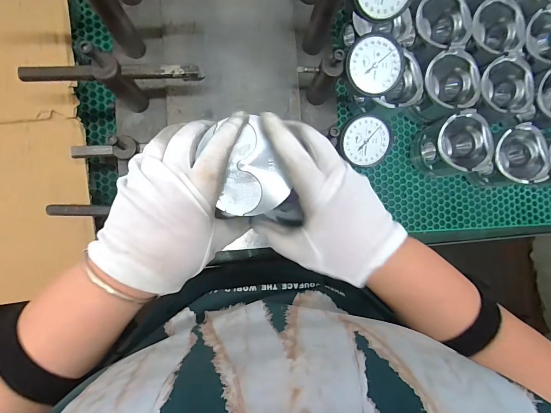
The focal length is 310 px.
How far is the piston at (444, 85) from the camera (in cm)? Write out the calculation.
Edge pixels: (444, 50), (444, 117)
Actual size ≈ 10.1 cm
Size in pixels = 117 - 50 = 67 px
Depth = focal length * actual size / size in pixels = 310 * 10.1 / 67 = 46.7 cm
